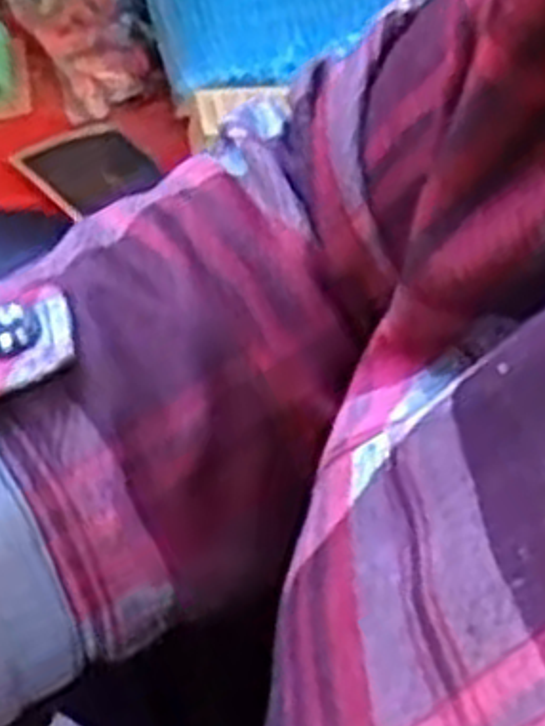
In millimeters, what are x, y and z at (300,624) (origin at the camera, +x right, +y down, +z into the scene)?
(5, 54, 294)

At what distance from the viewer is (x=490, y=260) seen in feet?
0.842

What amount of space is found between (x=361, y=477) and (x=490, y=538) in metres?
0.052

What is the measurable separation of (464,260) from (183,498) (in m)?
0.103

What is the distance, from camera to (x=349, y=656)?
0.889 ft

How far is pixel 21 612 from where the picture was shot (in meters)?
0.308

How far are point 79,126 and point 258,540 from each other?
834mm

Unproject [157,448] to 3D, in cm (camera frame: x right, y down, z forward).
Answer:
(-2.7, 2.0, 32.8)

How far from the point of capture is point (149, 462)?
0.327m

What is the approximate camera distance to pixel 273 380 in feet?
1.126

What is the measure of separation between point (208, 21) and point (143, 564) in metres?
0.874

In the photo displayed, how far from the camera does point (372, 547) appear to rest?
0.272 metres

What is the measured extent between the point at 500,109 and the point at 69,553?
138 mm

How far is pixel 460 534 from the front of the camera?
0.244m

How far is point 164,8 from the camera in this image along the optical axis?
3.745 feet

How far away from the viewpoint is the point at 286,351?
34.6 cm

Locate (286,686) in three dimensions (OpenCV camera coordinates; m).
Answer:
(0.003, 0.067, 0.291)
